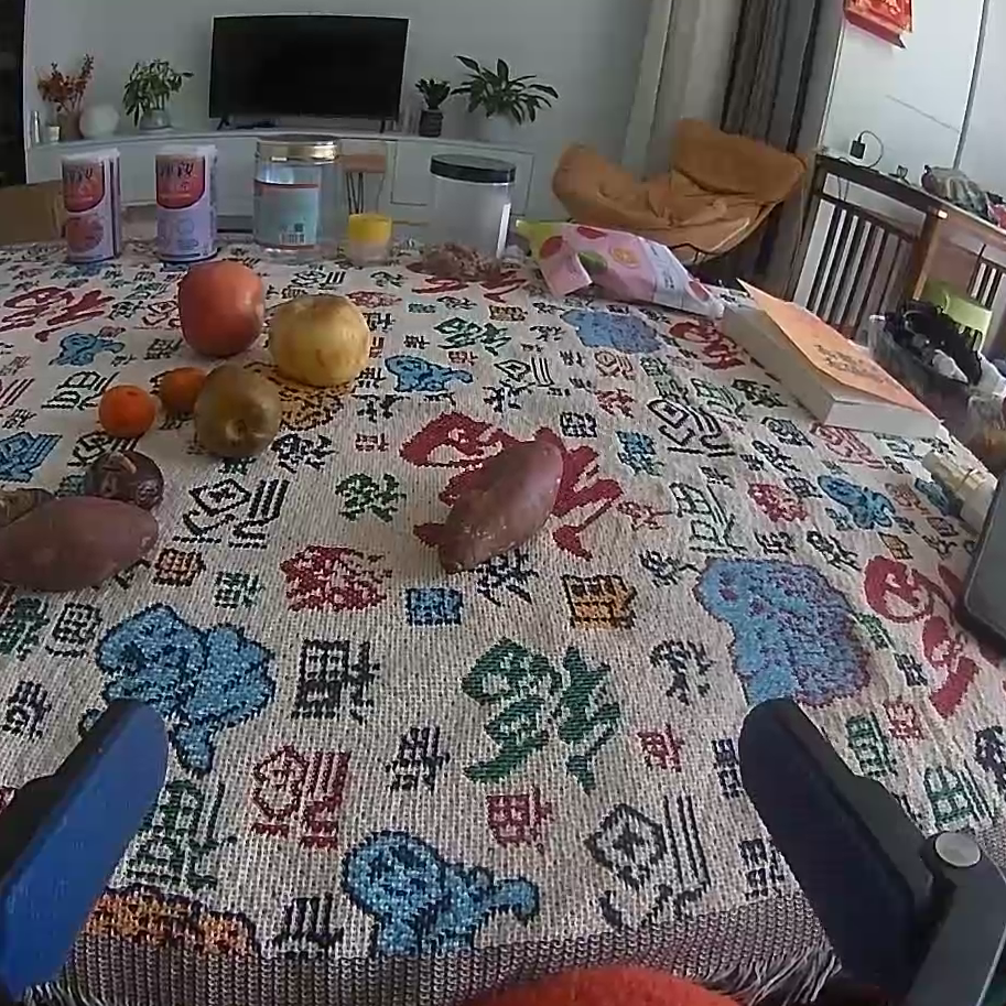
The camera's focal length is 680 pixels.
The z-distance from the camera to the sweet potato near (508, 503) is 12 inches.
